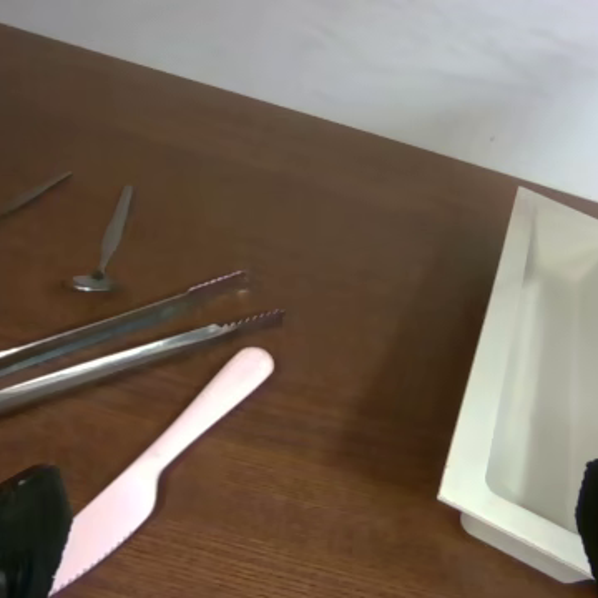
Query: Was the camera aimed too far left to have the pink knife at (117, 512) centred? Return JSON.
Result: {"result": "no"}
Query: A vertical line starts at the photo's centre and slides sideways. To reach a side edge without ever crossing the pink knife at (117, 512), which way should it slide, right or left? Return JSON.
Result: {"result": "right"}
